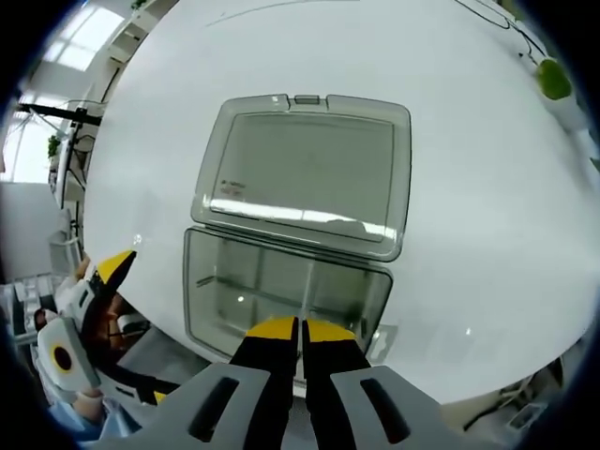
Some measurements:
Find out if the point at (195,281) is farther than 20 inches from the camera -> No.
Range to the point at (457,223)? -> 5.3 inches.
Give the depth of the point at (456,253) relative to the camera. -> 5.4 inches.
From where this photo was taken, how far away is the point at (322,175)? -> 5.4 inches.
From this vantage point, how far off is the point at (325,252)? -> 5.0 inches.
